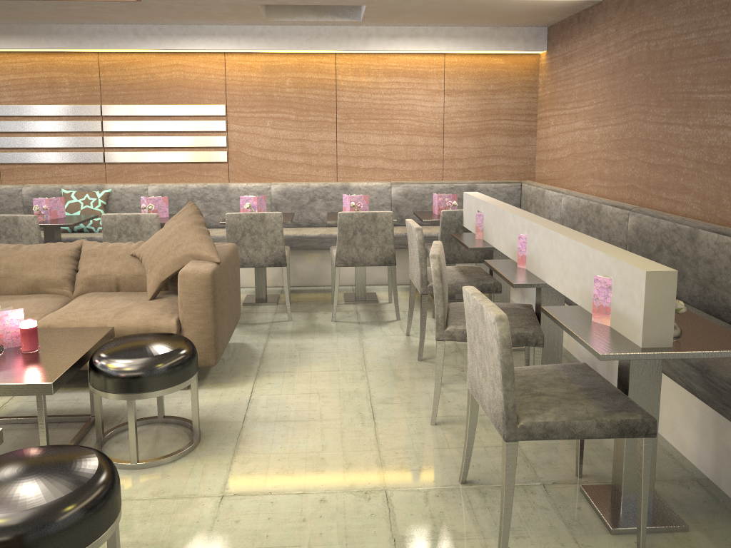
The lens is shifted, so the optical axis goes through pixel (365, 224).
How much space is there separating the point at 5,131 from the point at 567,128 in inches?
186

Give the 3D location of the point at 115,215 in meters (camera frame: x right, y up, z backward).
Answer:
(-1.65, 0.06, -4.15)

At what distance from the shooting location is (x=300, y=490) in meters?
2.29

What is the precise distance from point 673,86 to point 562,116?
64.7 inches

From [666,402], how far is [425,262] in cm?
140

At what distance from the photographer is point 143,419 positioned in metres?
2.81

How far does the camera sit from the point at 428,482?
2338 millimetres

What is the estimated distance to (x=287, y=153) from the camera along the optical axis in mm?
5641

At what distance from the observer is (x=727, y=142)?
300 cm

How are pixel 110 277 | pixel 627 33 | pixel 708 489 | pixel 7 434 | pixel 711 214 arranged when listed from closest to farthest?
pixel 708 489, pixel 7 434, pixel 711 214, pixel 110 277, pixel 627 33

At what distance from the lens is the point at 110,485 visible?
160 cm

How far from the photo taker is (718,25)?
3.06 m

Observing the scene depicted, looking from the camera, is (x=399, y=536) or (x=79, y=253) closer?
(x=399, y=536)

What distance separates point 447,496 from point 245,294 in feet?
10.3

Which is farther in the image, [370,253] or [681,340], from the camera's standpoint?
[370,253]

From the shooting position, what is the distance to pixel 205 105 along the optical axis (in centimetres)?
552

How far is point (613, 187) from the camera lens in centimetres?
421

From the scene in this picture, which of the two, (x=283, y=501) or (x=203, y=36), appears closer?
(x=283, y=501)

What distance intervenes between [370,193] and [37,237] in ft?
8.66

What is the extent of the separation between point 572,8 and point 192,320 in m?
3.47

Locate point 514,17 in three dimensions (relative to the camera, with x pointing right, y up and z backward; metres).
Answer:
(1.17, 1.63, -4.96)

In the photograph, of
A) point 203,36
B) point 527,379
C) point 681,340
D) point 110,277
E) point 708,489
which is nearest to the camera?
point 681,340

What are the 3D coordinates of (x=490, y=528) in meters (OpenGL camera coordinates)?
(0.41, -1.00, -2.07)
